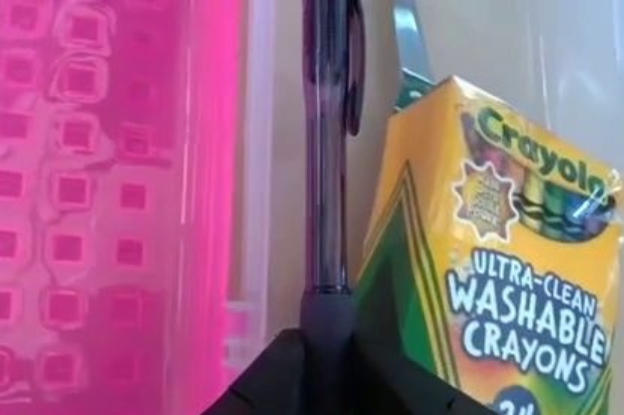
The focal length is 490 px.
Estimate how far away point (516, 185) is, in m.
0.13
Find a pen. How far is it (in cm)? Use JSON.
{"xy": [331, 110], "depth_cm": 10.9}
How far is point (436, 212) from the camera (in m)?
0.12
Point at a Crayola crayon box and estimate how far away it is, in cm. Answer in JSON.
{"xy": [489, 272], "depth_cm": 12.3}
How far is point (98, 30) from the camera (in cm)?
15.2
